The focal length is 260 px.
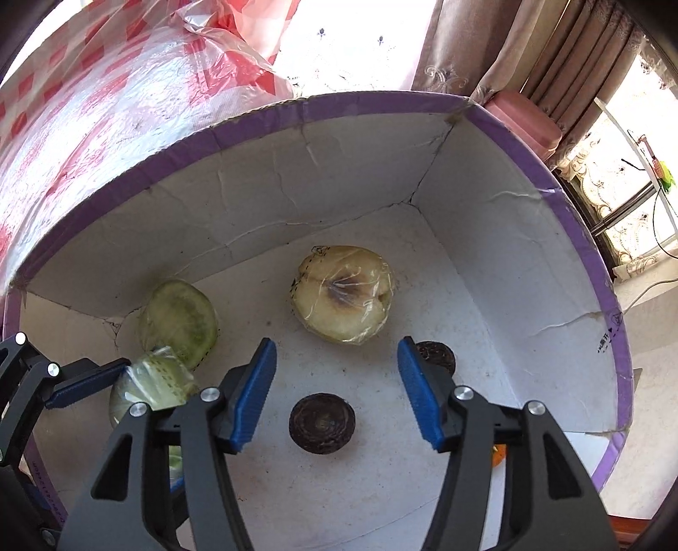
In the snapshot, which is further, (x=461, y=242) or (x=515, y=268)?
(x=461, y=242)

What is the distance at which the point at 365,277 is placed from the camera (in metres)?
0.159

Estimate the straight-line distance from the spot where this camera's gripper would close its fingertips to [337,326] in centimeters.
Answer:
2.2

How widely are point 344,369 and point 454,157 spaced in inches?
6.47

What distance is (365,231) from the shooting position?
208 mm

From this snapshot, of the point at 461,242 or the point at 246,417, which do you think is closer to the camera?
the point at 246,417

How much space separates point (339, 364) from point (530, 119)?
3.091 feet

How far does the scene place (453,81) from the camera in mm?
632

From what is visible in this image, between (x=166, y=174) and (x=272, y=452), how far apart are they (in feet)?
0.580

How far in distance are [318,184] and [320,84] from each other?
0.903 metres

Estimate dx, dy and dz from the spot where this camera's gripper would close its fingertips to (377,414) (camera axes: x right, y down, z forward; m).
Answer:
(0.026, 0.057, 0.033)

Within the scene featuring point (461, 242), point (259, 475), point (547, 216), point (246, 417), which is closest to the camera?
point (246, 417)

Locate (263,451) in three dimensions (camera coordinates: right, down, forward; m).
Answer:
(-0.051, 0.118, 0.146)

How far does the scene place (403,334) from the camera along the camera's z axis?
0.182 metres

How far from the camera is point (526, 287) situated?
146 mm

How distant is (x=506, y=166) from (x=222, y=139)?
0.156 m

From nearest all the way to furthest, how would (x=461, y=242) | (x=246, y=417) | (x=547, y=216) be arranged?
(x=246, y=417)
(x=547, y=216)
(x=461, y=242)

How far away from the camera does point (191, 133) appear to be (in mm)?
89

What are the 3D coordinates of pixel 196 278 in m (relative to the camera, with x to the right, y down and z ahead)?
(-0.107, 0.000, 0.177)

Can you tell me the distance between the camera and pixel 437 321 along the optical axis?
0.187 meters

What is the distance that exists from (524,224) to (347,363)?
150mm

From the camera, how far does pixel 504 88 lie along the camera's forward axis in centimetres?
58.9

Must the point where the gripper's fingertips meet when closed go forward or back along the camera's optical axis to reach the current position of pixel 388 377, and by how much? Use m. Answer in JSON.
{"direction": "forward", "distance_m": 0.042}

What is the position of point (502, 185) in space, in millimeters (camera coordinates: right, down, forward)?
(104, -59, 133)

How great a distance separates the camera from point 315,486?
0.458ft

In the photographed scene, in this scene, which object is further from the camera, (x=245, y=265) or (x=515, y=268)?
(x=245, y=265)

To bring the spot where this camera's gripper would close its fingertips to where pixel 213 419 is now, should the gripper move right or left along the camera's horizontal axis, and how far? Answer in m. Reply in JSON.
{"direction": "left", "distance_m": 0.039}
